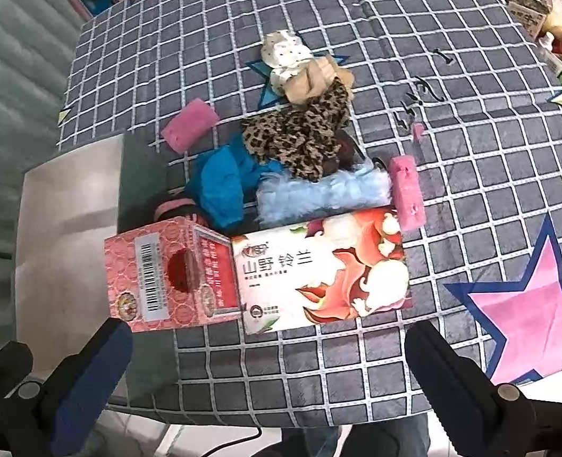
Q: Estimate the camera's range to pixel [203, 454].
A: about 32.3 in
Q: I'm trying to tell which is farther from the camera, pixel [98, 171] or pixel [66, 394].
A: pixel [98, 171]
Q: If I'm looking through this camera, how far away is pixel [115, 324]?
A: about 3.6 in
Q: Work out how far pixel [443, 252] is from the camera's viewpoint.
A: about 11.8 in
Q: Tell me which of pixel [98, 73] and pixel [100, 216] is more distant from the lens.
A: pixel [98, 73]
